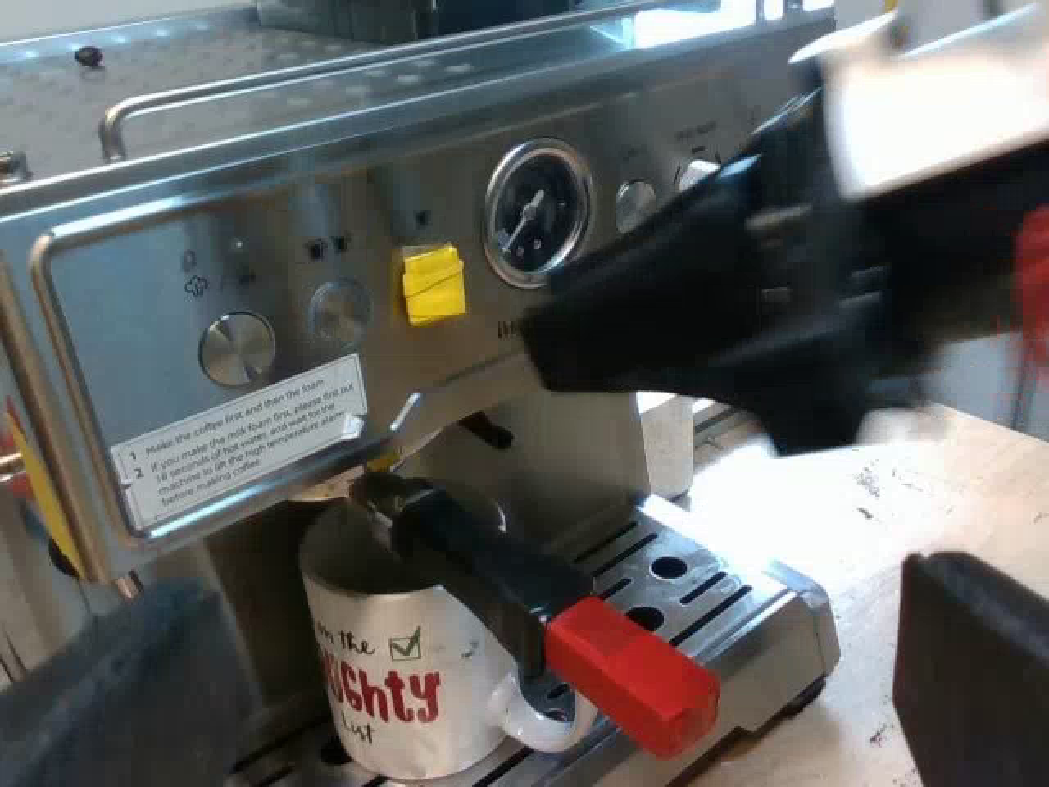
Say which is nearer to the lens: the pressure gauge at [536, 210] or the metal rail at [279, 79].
the metal rail
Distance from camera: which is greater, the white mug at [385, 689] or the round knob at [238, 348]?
the white mug
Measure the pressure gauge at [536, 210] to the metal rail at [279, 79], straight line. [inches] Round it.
approx. 3 in
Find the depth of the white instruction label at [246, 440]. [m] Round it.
approx. 0.26 m
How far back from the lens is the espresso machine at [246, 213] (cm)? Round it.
approx. 24 cm
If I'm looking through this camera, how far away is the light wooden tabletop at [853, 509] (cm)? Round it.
approx. 64 cm
